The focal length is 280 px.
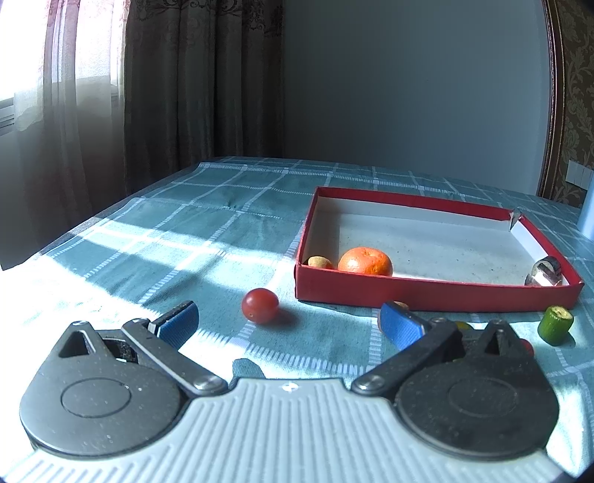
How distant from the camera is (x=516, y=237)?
12.09 inches

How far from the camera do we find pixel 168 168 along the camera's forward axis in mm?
833

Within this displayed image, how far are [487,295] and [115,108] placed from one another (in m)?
0.888

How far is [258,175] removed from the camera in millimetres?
527

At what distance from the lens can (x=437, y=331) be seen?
0.082 metres

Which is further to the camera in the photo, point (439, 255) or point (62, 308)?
point (439, 255)

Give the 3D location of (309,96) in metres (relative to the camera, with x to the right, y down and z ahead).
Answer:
(0.092, -0.660, 1.191)

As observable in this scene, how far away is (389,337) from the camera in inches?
4.70

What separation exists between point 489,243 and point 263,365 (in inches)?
12.50

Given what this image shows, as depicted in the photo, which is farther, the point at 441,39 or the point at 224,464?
the point at 441,39

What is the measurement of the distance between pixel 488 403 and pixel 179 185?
516 millimetres

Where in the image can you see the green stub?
[555, 325]

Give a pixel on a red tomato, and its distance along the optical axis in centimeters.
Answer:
(260,305), 18.4 centimeters

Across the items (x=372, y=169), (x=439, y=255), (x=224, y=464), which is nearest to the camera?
(x=224, y=464)

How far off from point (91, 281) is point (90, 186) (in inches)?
22.93

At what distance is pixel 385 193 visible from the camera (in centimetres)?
34.9

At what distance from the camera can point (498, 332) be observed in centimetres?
7.6

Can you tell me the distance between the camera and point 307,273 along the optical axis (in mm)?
200

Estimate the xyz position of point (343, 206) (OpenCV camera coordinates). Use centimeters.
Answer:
(7.0, -3.9, 35.9)
